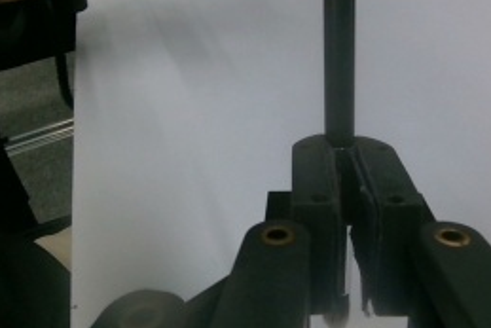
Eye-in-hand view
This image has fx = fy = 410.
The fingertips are 127 millimetres off the table.
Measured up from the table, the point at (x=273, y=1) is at 0 millimetres.
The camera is 216 millimetres above the table.
